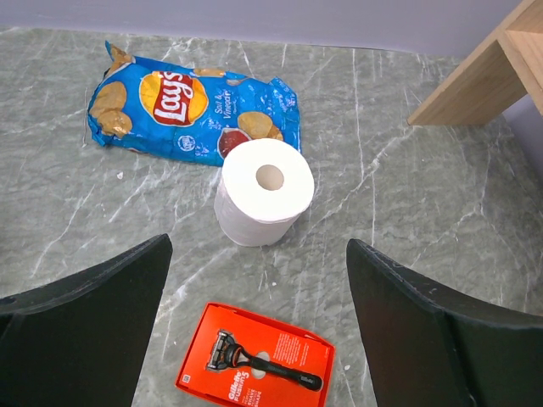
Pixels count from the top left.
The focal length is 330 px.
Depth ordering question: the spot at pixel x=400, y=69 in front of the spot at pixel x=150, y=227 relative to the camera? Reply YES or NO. NO
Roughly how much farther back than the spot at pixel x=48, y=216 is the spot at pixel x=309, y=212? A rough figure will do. It's 4 inches farther away.
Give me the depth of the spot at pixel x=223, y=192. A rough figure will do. 15 inches from the camera.
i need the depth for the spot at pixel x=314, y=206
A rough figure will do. About 20 inches.
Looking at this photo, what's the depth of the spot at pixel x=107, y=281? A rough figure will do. Its depth is about 4 inches.
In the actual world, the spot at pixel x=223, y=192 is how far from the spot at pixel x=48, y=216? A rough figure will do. Approximately 9 inches.
